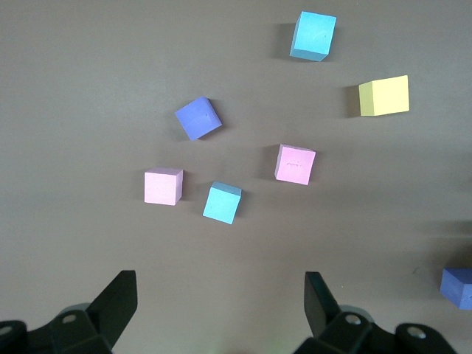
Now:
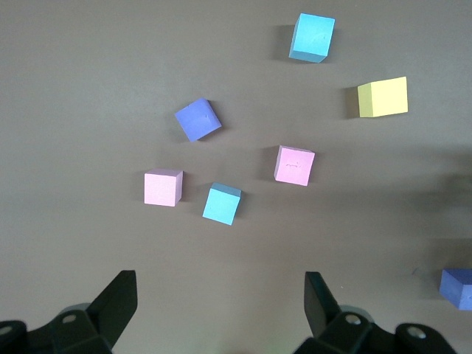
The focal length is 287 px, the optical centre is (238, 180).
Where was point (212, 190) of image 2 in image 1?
[212, 189]
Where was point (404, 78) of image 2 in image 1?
[405, 77]
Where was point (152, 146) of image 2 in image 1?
[152, 145]
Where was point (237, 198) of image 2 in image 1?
[238, 197]
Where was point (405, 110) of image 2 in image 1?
[407, 108]
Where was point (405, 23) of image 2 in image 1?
[406, 21]
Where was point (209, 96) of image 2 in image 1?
[209, 94]
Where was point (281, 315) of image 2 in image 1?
[281, 314]
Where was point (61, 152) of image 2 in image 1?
[61, 150]
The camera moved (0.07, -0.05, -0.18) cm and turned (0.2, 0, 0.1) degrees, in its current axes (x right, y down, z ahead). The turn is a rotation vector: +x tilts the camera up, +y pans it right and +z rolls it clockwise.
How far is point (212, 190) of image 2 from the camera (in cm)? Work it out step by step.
Match in image 1: (212, 189)
Lens distortion: small
Corrected for the turn = (212, 189) rotated by (-0.2, 0, -0.1) degrees = (212, 190)
Disparity in x = 212 - 212 = 0 px, too small to triangulate
Estimated depth ~ 54.6 cm
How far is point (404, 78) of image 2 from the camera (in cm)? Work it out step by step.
Match in image 1: (405, 77)
Lens distortion: small
Corrected for the turn = (405, 77) rotated by (-0.2, 0, -0.1) degrees = (405, 78)
Disparity in x = 405 - 404 = 1 px, too small to triangulate
Estimated depth ~ 48.9 cm
